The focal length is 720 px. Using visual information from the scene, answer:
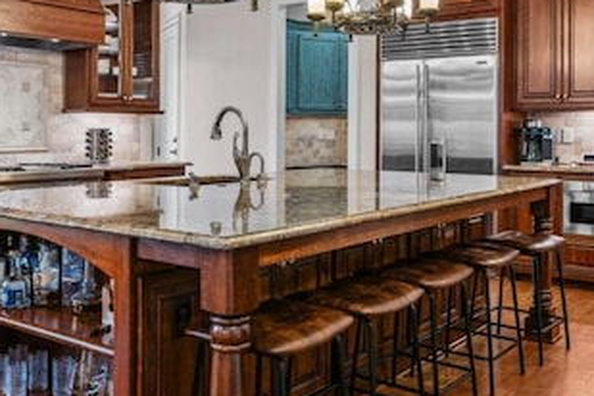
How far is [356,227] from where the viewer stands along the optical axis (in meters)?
2.49

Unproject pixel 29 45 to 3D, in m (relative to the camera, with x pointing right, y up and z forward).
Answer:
(-2.07, 1.18, 5.33)

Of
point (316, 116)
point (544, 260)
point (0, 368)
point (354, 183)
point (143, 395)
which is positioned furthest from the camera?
point (316, 116)

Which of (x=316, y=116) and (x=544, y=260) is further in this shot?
(x=316, y=116)

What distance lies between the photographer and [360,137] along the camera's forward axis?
7.00 m

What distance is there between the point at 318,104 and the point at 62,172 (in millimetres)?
4432

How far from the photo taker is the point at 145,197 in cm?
284

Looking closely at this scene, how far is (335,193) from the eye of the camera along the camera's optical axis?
317cm

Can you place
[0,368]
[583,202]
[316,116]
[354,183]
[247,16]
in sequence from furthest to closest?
[316,116], [247,16], [583,202], [354,183], [0,368]

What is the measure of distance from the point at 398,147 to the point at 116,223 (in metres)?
4.54

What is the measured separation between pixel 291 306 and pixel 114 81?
4.09m

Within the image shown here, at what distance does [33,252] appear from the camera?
2.95 meters

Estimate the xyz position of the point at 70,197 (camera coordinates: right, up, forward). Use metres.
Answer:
(-0.91, 0.00, 2.81)

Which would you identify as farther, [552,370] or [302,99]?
[302,99]

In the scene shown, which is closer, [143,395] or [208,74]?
[143,395]

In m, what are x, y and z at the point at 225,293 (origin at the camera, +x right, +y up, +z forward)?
(-0.20, -0.26, 1.98)

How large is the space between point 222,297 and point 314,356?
1192 millimetres

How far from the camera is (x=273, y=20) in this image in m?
7.26

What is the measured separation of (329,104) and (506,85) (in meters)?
3.26

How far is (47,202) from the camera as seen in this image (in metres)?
2.59

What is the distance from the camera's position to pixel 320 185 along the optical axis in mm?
3529

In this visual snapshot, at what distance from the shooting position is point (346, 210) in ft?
8.32

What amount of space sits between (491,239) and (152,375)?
7.83ft
